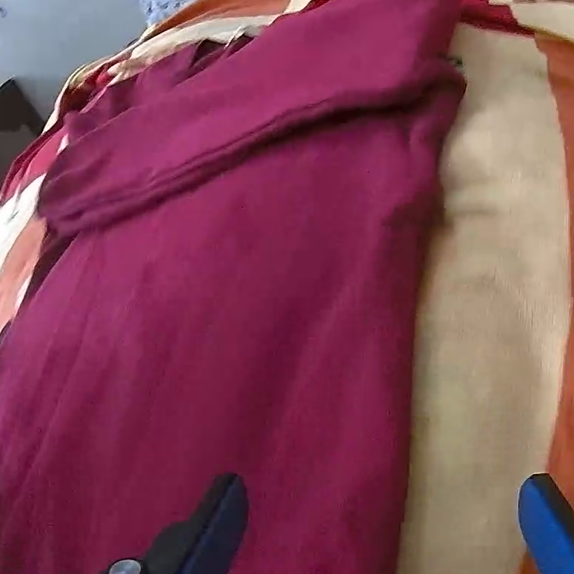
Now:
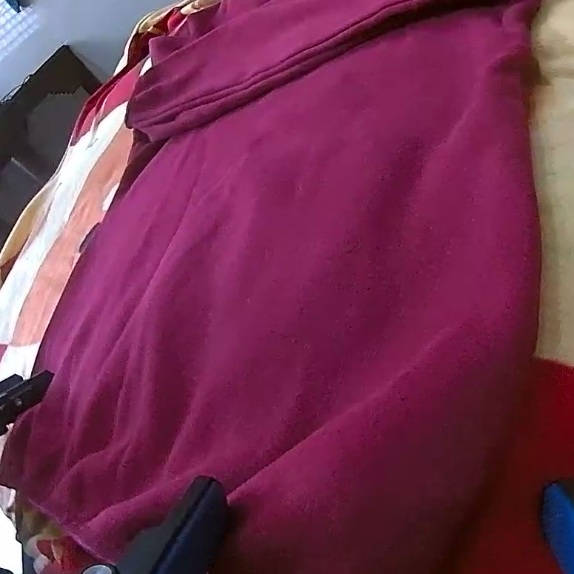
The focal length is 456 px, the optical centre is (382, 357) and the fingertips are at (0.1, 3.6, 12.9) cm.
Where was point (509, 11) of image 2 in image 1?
[419, 127]
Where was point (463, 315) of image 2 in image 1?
[323, 556]
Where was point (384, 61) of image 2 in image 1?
[281, 183]
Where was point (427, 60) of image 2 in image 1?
[324, 188]
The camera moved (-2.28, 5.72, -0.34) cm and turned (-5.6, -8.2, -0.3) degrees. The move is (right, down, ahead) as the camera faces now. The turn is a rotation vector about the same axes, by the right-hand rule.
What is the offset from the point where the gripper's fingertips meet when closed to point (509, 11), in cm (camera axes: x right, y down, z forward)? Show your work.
Same point in image 1: (419, 127)
Lens distortion: too large to triangulate
Depth ≈ 18.6 cm
Right of the camera ≈ 6.9 cm
Down from the camera ≈ -18.6 cm
Offset = (right, down, depth) - fingertips = (6.9, -18.6, 18.6) - (0.1, 3.6, 12.9) = (6.8, -22.2, 5.7) cm
Between the fingers? no
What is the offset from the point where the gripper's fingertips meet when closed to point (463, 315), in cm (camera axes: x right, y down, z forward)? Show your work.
Same point in image 1: (323, 556)
Lens distortion: too large to triangulate
Depth ≈ 13.0 cm
Right of the camera = (x - centre x) · depth / focal length = (463 - 382) · 13.0 / 456 = 2.3 cm
Down from the camera = (y - centre y) · depth / focal length = (315 - 357) · 13.0 / 456 = -1.2 cm
Offset = (right, down, depth) - fingertips = (2.3, -1.2, 13.0) - (0.1, 3.6, 12.9) = (2.2, -4.8, 0.1) cm
Between the fingers? no
